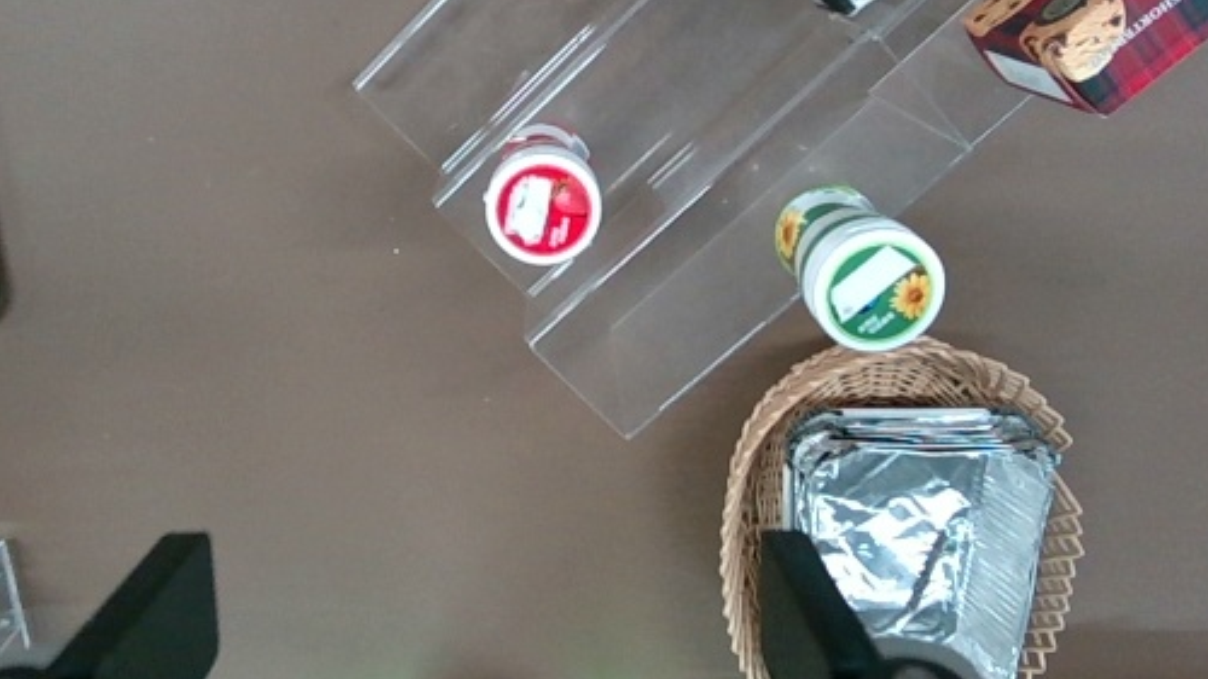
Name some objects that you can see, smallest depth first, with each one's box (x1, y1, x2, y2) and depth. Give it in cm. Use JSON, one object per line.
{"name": "white plastic cup", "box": [776, 186, 945, 353], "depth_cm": 38.6}
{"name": "white plastic cup", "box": [483, 123, 602, 266], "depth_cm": 41.8}

